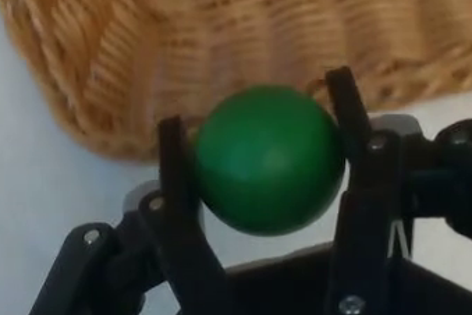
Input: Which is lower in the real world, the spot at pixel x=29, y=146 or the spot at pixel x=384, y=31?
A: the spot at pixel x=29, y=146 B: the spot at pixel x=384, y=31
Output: A
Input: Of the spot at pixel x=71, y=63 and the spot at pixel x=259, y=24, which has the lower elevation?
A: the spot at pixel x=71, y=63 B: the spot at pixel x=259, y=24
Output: B
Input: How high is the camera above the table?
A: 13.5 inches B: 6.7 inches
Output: A
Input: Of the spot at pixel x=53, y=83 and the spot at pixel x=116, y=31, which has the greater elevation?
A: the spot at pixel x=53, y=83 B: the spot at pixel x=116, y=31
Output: A
